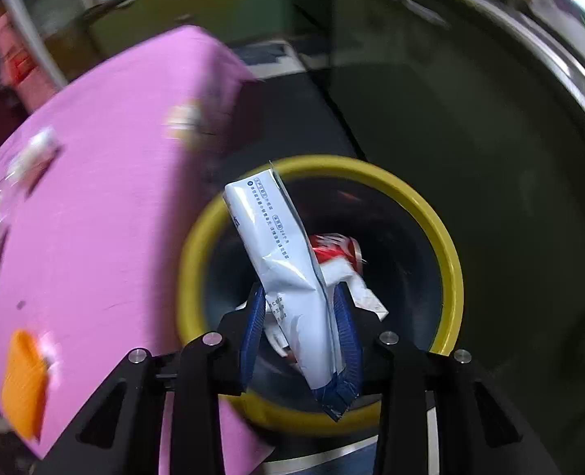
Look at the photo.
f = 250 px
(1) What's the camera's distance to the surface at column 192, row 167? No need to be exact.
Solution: The surface at column 192, row 167 sits about 20 centimeters away.
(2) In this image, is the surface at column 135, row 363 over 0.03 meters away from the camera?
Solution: yes
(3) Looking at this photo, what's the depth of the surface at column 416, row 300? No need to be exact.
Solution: Close to 22 centimeters.
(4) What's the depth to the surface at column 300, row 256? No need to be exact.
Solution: Close to 11 centimeters.
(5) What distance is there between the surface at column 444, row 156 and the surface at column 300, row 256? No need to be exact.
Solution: Close to 50 centimeters.
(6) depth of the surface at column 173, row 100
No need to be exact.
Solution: Its depth is about 20 centimeters.
